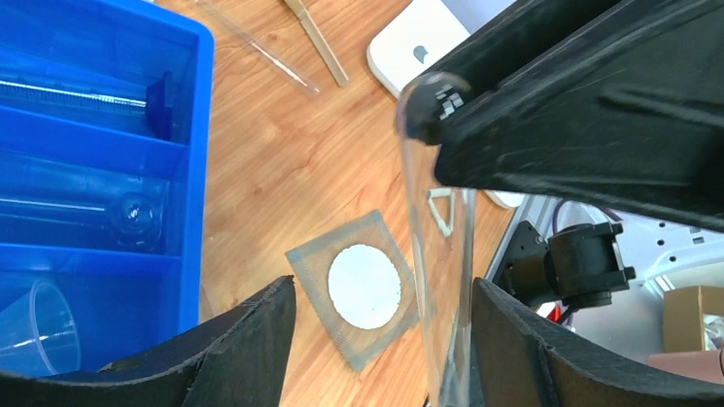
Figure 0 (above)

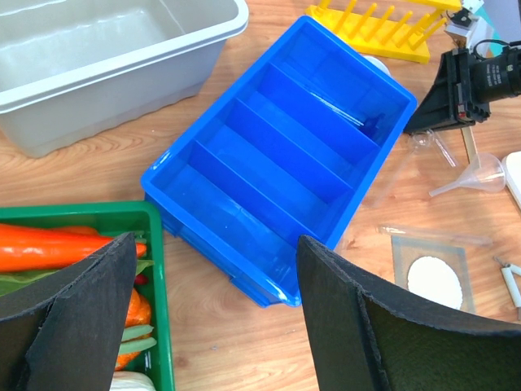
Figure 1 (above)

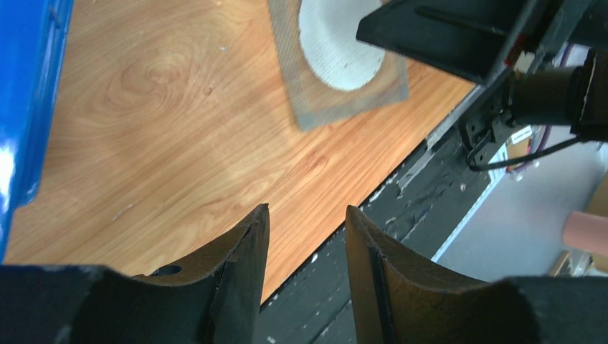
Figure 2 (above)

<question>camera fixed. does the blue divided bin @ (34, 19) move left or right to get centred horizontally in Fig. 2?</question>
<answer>Right.</answer>
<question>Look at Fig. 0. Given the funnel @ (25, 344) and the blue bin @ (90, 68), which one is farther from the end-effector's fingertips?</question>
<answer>The blue bin.</answer>
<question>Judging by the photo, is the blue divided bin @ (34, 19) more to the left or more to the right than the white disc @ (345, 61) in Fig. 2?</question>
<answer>Left.</answer>
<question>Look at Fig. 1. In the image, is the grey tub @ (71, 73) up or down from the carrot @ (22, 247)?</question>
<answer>Up.</answer>
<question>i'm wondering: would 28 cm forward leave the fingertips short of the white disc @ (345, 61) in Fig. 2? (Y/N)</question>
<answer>N.</answer>
